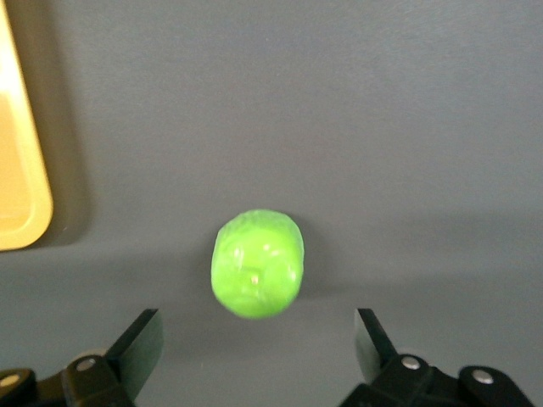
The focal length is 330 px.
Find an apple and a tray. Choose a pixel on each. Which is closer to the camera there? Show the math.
Apple: at (257, 264), depth ≈ 21.5 cm
Tray: at (17, 170), depth ≈ 26.7 cm
Compare the depths: 21.5 < 26.7
Answer: apple
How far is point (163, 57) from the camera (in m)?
0.25
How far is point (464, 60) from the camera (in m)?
0.25
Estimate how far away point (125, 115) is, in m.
0.26
